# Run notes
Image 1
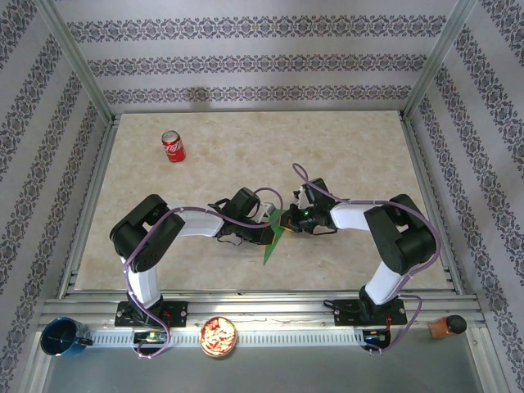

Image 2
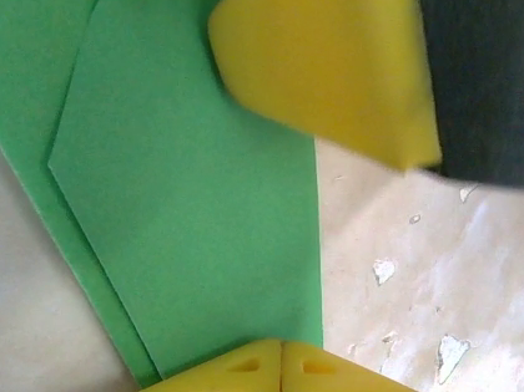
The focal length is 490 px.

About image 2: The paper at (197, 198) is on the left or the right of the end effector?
Left
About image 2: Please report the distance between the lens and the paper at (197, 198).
~8.0 centimeters
